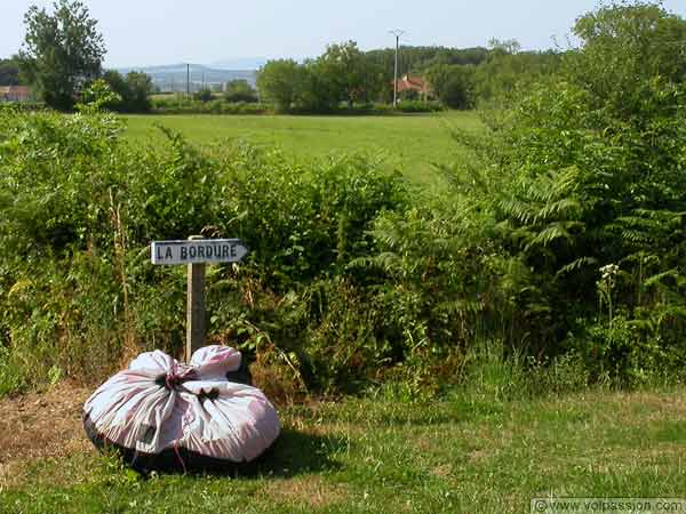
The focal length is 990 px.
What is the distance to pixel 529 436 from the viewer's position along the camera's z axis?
21.0 feet

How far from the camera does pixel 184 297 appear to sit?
26.2ft

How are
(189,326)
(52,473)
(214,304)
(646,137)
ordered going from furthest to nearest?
(646,137) → (214,304) → (189,326) → (52,473)

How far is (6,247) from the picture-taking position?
8.77 meters

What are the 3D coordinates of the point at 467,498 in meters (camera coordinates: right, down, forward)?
(0.66, 1.28, 5.23)

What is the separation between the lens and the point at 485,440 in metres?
6.34

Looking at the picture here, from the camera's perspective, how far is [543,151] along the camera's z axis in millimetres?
9062

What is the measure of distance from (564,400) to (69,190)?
461cm

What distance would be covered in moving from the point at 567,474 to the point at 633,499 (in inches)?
20.6

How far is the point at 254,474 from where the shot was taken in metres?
5.65

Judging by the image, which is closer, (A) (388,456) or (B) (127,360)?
(A) (388,456)

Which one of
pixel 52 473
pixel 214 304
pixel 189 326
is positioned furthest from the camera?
pixel 214 304

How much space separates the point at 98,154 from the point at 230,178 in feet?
4.86

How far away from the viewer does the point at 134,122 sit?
38.6 m

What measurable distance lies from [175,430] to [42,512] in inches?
35.1

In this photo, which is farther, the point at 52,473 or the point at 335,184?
the point at 335,184

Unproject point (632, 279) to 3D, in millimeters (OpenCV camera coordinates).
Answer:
(2470, 190, 8422)

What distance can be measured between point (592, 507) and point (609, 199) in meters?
4.26

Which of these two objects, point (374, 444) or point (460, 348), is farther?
point (460, 348)

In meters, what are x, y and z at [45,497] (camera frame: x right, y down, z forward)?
(-1.59, 1.28, 5.27)

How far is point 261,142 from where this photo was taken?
10594 mm

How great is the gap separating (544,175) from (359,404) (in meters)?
2.79

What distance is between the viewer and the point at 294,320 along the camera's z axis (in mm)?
7930
